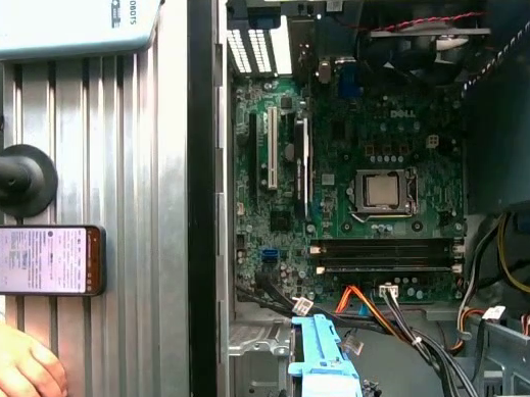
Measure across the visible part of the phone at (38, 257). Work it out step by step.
Physical size ~ 7.7 cm
Edge pixels: (38, 226), (38, 294)
Apparent size = 294 - 226 = 68 px
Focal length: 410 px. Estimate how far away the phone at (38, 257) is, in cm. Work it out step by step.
Distance = focal length * physical size / apparent size = 410 * 7.7 / 68 = 46.4 cm
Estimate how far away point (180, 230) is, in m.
0.454
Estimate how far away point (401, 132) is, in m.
0.431
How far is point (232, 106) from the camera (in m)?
0.435
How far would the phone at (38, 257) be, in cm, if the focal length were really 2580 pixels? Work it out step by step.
Distance = focal length * physical size / apparent size = 2580 * 7.7 / 68 = 292.1 cm
